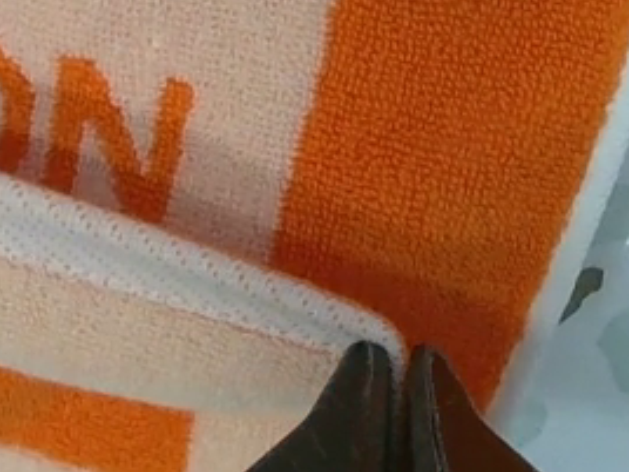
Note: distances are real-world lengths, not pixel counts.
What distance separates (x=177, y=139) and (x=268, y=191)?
0.060 feet

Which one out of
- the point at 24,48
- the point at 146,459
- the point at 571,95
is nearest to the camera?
the point at 571,95

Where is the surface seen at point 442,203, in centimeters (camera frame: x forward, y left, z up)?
(15.7, -2.2, 0.6)

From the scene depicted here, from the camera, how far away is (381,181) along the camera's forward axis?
159 millimetres

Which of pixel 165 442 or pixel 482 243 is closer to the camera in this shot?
pixel 482 243

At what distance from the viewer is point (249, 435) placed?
0.175 metres

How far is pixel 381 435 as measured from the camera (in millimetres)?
102

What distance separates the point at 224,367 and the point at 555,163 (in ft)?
0.222

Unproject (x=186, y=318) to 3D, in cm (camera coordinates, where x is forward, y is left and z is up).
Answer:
(16.2, 2.2, -1.4)

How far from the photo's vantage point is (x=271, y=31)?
0.510 ft

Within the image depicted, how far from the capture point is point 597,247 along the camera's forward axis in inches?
6.36

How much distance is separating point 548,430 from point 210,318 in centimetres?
7.0

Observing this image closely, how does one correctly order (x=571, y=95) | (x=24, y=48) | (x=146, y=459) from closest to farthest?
(x=571, y=95)
(x=24, y=48)
(x=146, y=459)

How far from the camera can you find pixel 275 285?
15.2 centimetres

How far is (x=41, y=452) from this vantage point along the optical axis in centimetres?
19.8

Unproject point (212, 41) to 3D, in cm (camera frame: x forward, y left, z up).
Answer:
(15.8, 1.7, 3.3)

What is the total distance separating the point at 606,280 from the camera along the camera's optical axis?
0.163 m

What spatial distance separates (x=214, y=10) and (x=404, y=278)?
0.056 m

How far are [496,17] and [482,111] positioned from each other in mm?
15

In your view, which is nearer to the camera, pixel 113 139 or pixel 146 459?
pixel 113 139

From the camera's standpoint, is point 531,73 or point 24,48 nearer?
point 531,73

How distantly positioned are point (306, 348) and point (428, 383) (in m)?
0.040

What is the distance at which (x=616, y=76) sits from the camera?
5.64 inches
